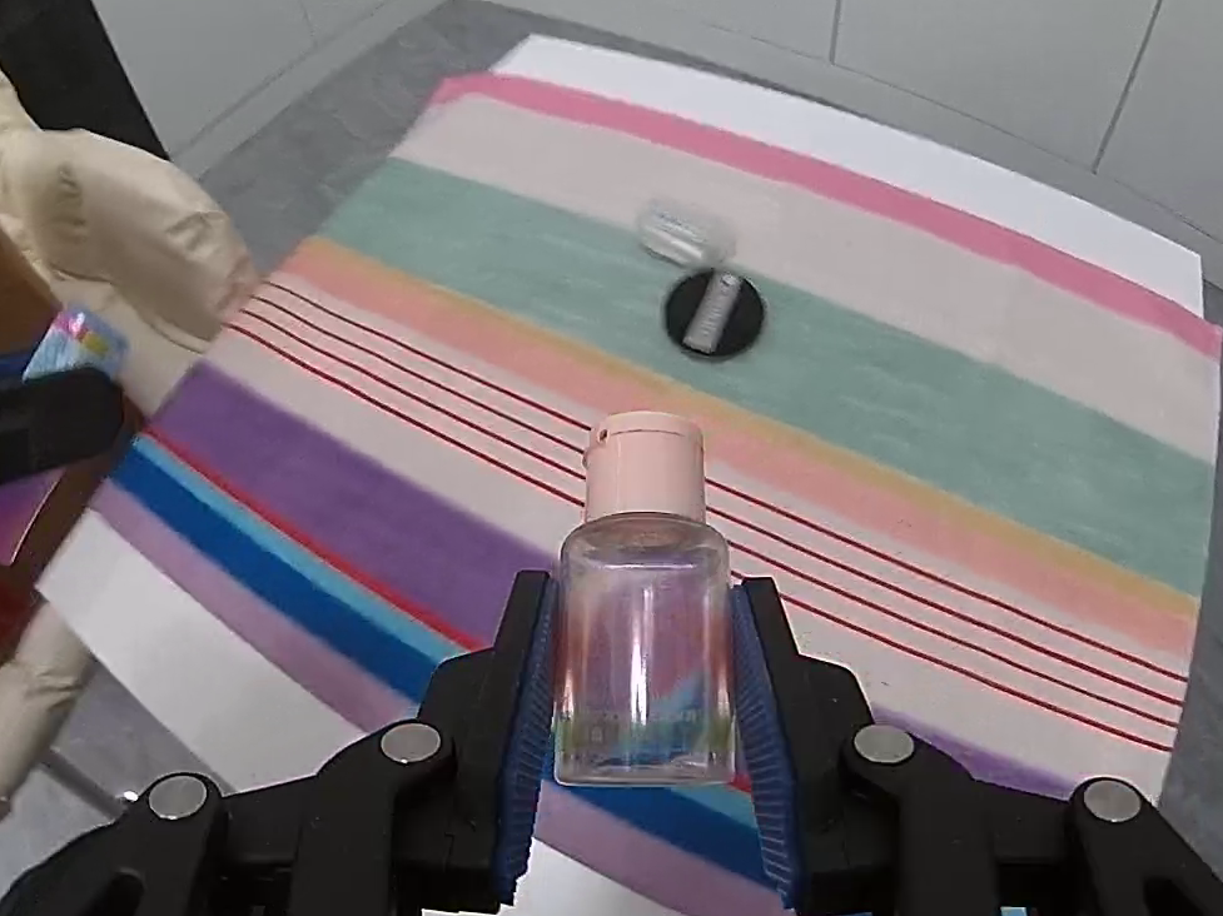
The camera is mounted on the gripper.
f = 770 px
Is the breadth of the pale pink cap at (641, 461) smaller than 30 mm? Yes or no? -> yes
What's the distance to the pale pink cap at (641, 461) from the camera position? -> 4.8 in
